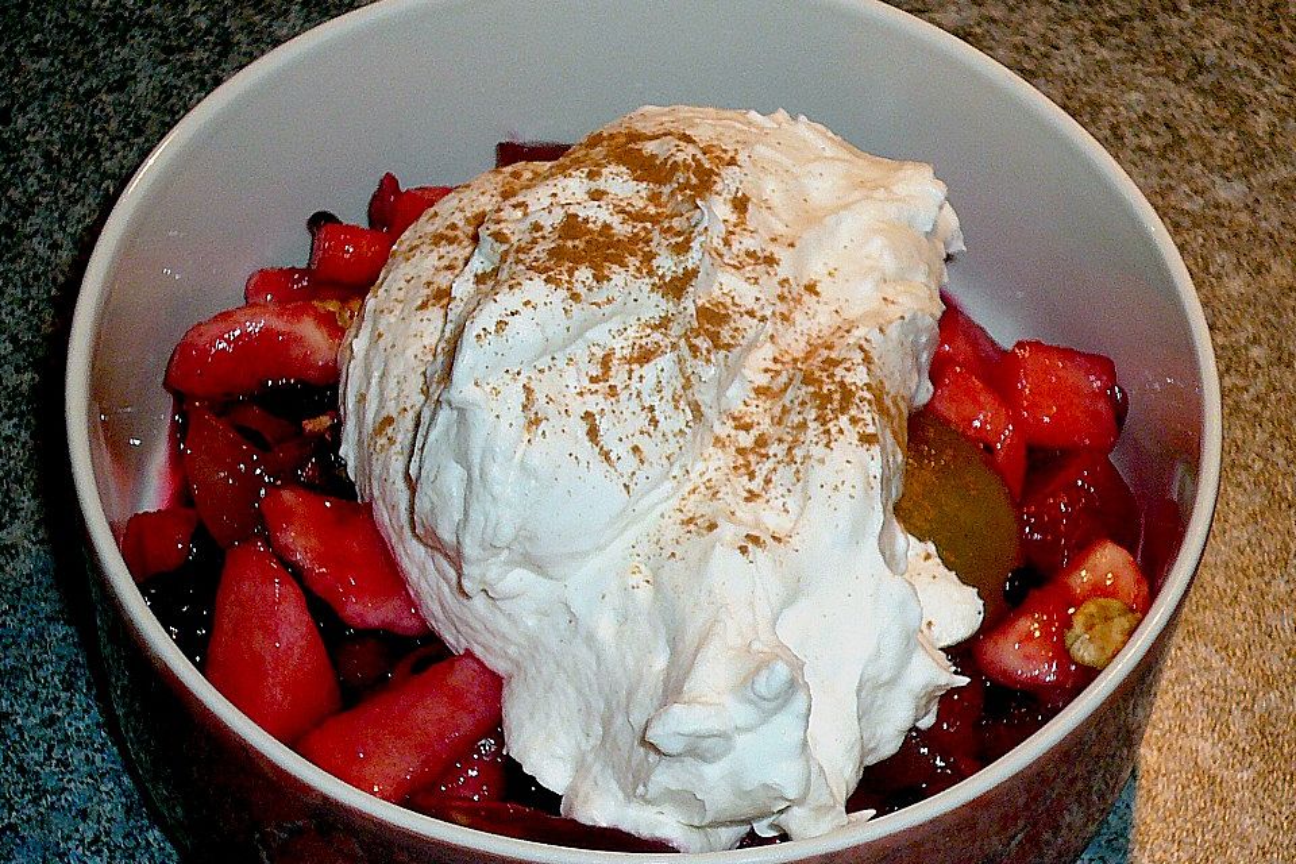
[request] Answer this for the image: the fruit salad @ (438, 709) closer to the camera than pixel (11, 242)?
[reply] Yep.
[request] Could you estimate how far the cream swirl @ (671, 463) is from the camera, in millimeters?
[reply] 297 mm.
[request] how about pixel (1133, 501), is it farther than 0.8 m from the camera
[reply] Nope.
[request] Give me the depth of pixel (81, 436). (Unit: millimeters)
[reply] 292 mm.
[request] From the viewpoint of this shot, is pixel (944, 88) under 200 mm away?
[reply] Nope.
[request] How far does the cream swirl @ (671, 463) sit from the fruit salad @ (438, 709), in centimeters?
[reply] 4.1 cm.
